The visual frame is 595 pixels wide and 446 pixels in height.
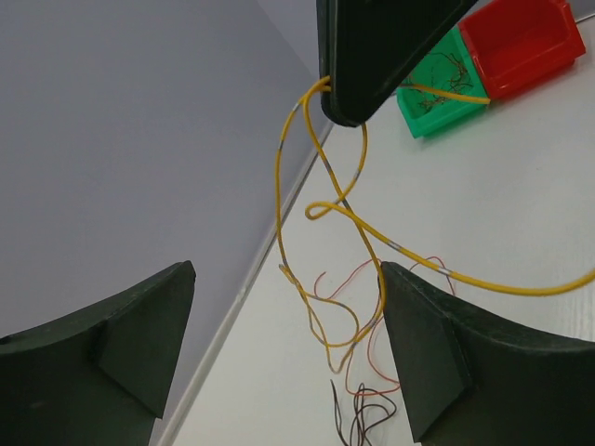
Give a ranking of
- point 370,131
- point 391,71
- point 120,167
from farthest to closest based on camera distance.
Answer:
1. point 370,131
2. point 120,167
3. point 391,71

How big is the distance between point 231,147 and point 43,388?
0.702 metres

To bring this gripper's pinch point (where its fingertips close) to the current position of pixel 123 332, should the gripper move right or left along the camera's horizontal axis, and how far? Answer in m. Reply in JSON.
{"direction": "left", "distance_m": 0.039}

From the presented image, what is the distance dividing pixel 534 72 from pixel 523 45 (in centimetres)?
13.2

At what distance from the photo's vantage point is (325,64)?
0.373 feet

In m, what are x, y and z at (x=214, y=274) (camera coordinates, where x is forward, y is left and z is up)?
(0.689, 0.163, -0.088)

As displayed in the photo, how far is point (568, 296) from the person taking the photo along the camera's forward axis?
0.332 metres

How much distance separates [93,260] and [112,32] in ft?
1.209

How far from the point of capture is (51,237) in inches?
20.16

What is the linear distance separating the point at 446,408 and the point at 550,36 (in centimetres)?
65.9

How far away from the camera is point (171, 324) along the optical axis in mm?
125

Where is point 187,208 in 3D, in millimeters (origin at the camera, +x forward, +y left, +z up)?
(659, 205, 36)

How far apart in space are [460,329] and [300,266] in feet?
1.830

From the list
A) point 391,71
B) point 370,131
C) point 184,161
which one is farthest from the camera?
point 370,131

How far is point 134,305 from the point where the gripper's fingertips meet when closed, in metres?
0.065

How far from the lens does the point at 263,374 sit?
529mm

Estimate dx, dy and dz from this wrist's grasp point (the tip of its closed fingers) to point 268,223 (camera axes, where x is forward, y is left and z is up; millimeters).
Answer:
(637, 63, 26)

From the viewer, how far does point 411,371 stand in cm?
11.0

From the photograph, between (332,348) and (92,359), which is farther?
(332,348)

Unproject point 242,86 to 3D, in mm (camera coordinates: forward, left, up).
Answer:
(760, 122, 296)

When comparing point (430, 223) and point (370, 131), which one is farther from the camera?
point (370, 131)

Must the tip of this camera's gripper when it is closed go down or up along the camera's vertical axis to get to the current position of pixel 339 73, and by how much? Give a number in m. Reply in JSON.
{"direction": "up", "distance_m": 0.063}

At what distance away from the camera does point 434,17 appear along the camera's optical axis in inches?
4.37

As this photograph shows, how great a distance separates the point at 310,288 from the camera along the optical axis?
57.9cm

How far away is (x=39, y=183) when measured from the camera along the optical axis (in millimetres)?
506

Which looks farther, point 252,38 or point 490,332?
point 252,38

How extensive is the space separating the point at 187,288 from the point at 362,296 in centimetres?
38.4
